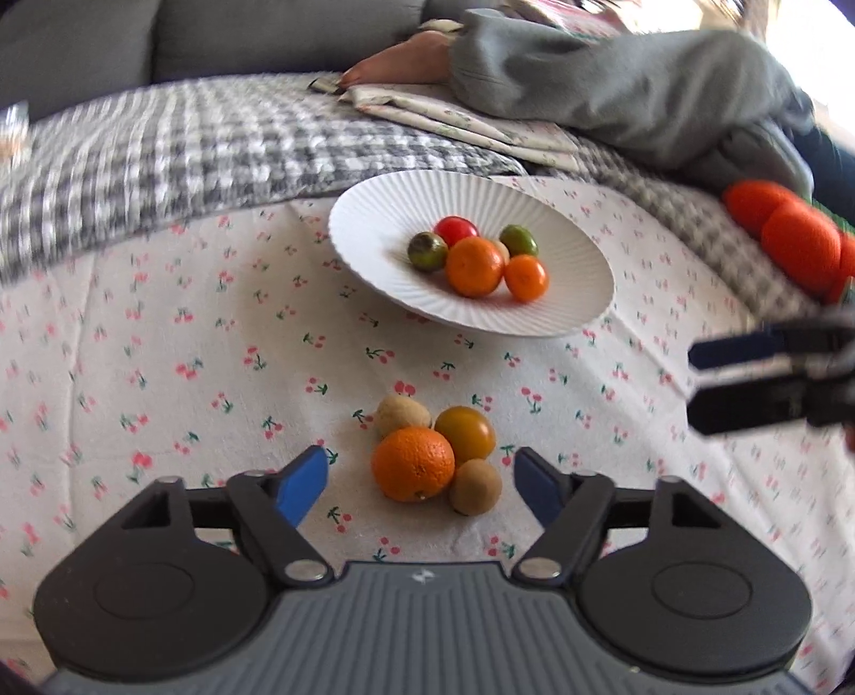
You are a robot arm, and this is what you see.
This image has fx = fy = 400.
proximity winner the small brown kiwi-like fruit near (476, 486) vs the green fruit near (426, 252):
small brown kiwi-like fruit
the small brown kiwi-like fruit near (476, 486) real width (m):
0.023
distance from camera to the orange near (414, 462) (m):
0.166
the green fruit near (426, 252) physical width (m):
0.028
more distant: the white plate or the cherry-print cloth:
white plate
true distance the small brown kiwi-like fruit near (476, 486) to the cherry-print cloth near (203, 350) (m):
0.178
